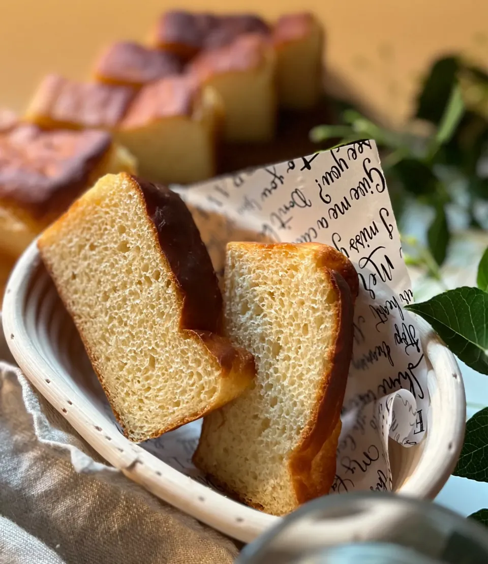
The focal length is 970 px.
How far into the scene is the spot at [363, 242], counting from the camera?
41.2 cm

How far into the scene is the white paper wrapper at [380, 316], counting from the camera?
41.1 cm

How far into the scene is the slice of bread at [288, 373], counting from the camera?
39.1 cm

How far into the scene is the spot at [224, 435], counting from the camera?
40.7 cm

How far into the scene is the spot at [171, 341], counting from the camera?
39.9 cm

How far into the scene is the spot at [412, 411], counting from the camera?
38.7 cm

